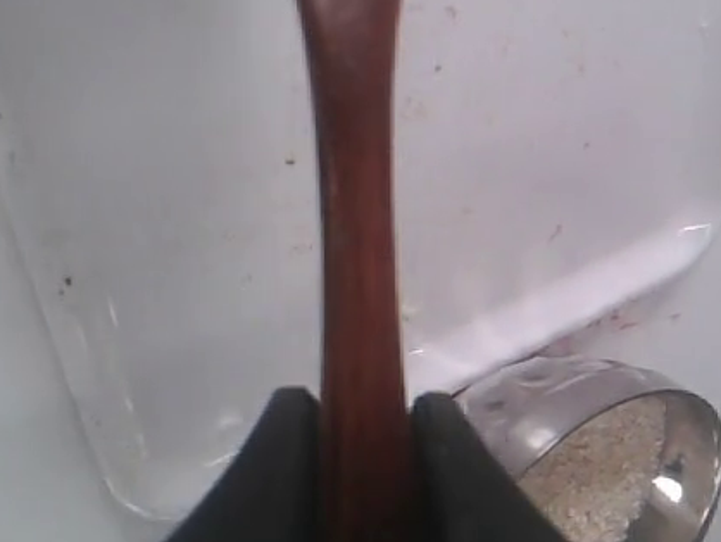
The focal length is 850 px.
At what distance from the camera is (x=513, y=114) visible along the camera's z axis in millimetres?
287

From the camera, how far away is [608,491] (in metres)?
0.332

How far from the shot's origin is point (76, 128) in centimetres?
21.1

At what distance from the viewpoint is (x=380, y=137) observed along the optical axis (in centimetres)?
10.0

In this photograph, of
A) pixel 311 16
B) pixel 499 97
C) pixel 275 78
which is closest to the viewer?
pixel 311 16

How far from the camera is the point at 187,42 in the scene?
21.9 centimetres

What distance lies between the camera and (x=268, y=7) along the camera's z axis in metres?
0.227

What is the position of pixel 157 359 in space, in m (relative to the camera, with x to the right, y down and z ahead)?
(-0.058, 0.026, 0.245)

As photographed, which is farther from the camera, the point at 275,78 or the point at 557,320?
the point at 557,320

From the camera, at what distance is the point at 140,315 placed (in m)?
0.238

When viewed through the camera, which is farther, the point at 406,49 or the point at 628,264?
the point at 628,264

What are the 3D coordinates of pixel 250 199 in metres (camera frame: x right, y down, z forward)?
(-0.031, -0.021, 0.243)

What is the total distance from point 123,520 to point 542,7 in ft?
0.685

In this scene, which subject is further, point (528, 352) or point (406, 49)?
point (528, 352)

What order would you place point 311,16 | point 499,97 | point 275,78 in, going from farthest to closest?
point 499,97
point 275,78
point 311,16

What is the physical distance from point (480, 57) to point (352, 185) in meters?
0.185

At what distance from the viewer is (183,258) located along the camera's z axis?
0.239m

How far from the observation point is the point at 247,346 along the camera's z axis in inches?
10.24

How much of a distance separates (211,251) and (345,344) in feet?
0.485

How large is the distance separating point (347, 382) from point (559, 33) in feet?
0.714

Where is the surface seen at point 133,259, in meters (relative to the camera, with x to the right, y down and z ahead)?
(-0.061, -0.003, 0.231)

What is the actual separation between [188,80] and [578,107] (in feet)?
0.481

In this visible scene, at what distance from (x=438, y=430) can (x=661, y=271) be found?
0.282 metres
